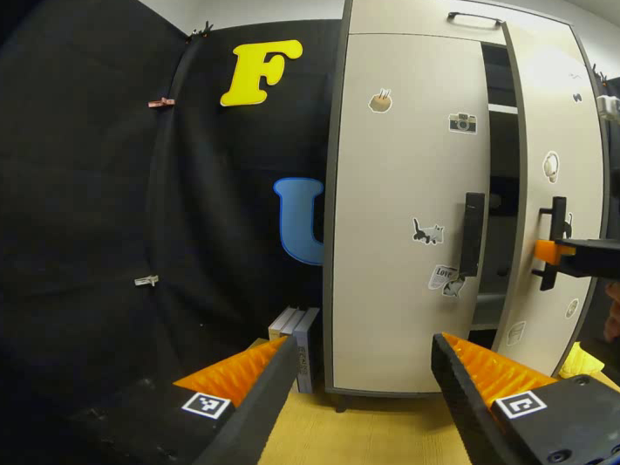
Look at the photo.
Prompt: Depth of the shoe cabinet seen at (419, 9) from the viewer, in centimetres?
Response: Depth: 35.7 centimetres.

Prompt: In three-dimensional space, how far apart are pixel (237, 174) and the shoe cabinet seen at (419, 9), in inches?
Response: Looks like 30.9 inches.

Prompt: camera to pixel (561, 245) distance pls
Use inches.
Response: Around 10.1 inches.

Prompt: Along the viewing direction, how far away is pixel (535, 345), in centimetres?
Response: It's about 37.2 centimetres away.

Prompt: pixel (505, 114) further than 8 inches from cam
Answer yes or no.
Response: yes

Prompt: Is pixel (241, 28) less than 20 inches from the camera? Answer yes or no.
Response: no

